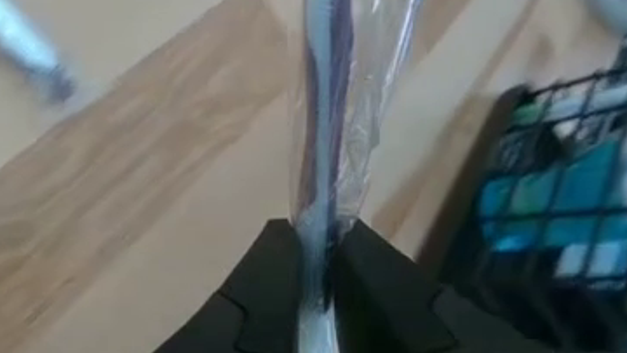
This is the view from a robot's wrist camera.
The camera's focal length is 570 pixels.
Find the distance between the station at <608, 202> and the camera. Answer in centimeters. 24.8 centimetres
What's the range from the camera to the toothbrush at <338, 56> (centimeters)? 8.3 centimetres
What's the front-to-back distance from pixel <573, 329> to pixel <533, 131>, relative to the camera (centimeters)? 6.6 centimetres
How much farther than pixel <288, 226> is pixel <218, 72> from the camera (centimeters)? 12.0 centimetres
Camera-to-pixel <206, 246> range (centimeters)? 20.5 centimetres
